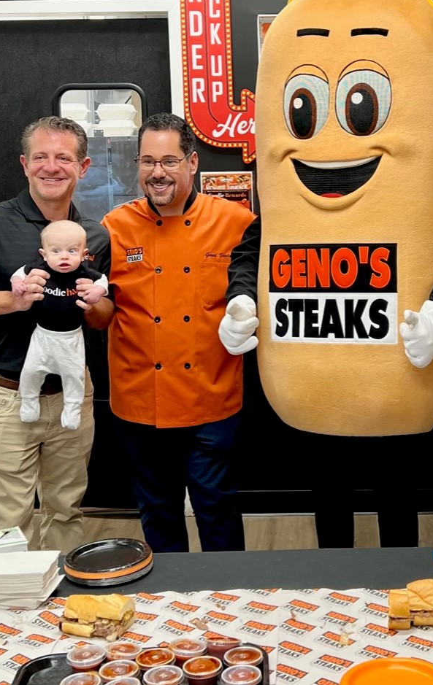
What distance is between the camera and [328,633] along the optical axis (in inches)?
58.6

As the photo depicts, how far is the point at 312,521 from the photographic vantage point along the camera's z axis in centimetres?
429

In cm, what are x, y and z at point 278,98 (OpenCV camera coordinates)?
(16, -62, 243)

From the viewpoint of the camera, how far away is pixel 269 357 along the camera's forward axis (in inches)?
99.4

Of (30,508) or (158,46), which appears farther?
(158,46)

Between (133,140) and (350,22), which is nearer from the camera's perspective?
(350,22)

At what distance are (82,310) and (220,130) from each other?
5.91 ft

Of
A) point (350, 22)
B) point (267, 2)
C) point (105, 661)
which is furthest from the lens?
point (267, 2)

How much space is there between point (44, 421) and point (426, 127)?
1.42 metres

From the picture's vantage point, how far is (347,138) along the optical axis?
2.32 metres

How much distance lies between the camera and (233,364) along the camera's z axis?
9.21 feet

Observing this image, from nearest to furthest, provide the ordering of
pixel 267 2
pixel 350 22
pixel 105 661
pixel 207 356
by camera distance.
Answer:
pixel 105 661
pixel 350 22
pixel 207 356
pixel 267 2

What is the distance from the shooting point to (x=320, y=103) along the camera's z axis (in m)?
2.35

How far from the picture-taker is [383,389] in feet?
7.66

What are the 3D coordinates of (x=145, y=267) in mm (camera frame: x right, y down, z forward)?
(-207, -220, 2776)

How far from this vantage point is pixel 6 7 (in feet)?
14.0

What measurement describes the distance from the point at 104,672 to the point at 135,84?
11.3 feet

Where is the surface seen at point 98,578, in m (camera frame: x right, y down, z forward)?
(-0.22, 0.44, 1.73)

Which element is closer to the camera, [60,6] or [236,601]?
[236,601]

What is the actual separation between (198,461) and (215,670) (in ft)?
4.83

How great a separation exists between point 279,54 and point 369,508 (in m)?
2.51

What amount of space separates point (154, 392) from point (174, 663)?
4.67ft

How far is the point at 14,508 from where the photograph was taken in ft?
9.49
